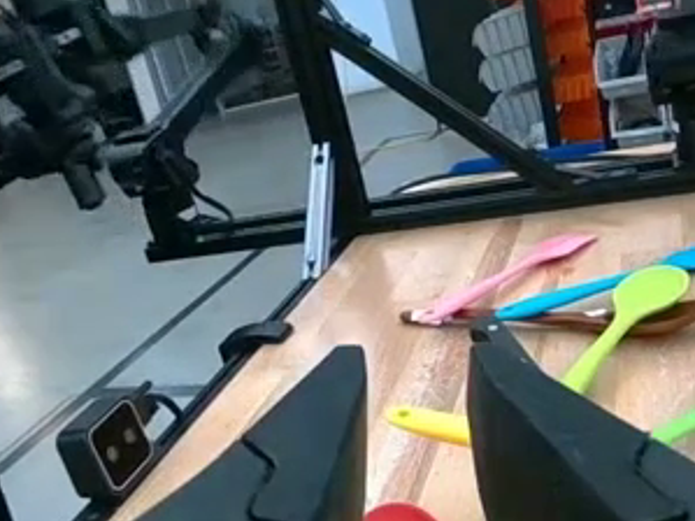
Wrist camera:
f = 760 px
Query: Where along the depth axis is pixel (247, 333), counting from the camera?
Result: Approximately 62cm.
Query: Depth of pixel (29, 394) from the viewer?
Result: Depth: 279cm.
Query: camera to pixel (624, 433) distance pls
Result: Pixel (624, 433) sits about 8cm away.
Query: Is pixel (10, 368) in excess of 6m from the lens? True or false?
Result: false
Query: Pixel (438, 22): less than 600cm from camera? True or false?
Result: true
